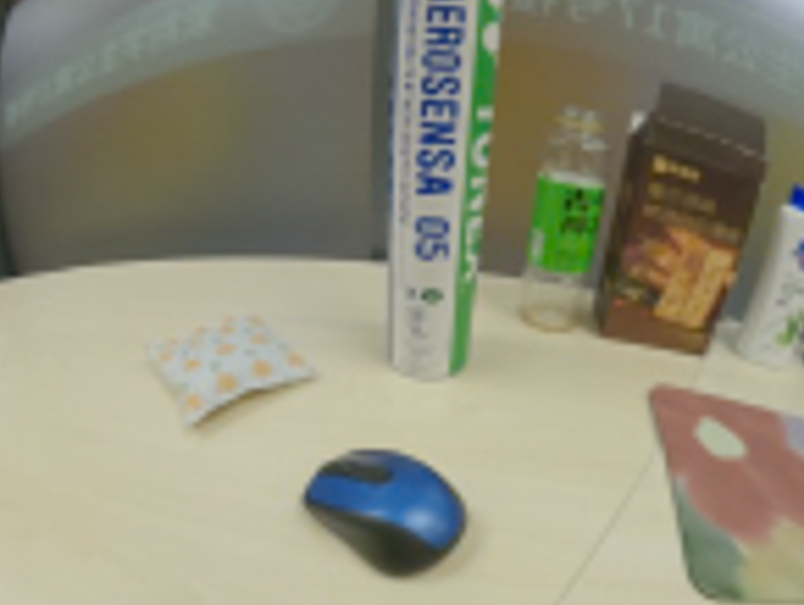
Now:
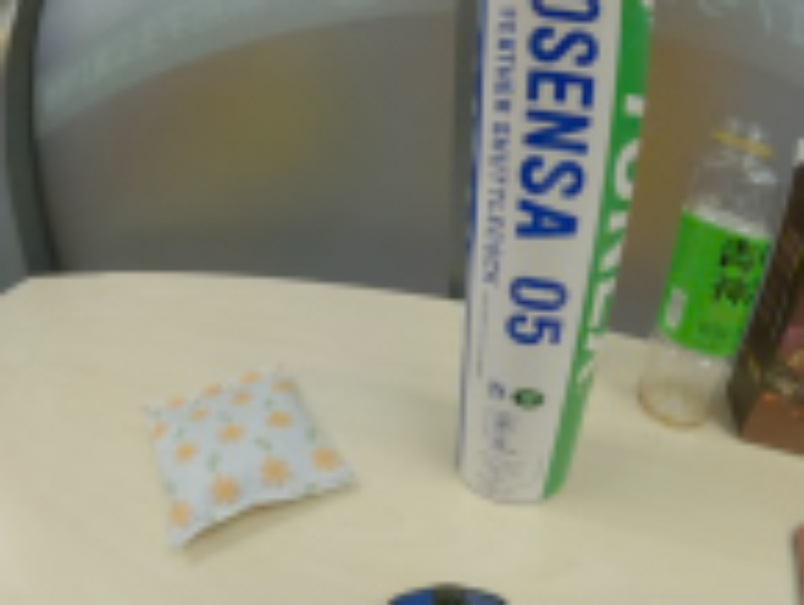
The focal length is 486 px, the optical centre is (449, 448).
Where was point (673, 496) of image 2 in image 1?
[547, 371]
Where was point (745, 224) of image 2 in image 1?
[583, 179]
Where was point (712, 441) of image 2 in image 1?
[580, 339]
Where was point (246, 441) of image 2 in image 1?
[238, 352]
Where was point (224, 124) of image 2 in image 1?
[178, 134]
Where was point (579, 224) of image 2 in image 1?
[453, 185]
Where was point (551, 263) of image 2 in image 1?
[439, 208]
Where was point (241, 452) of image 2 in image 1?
[235, 359]
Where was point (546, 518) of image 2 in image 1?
[454, 387]
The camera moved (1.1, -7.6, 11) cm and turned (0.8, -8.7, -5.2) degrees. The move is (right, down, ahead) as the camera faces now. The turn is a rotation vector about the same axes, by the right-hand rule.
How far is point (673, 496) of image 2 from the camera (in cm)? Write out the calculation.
In image 1: (547, 371)
Lens distortion: too large to triangulate
Estimated depth ~ 26.7 cm
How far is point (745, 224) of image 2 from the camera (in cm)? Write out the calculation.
In image 1: (583, 179)
Lens distortion: too large to triangulate
Estimated depth ~ 21.4 cm
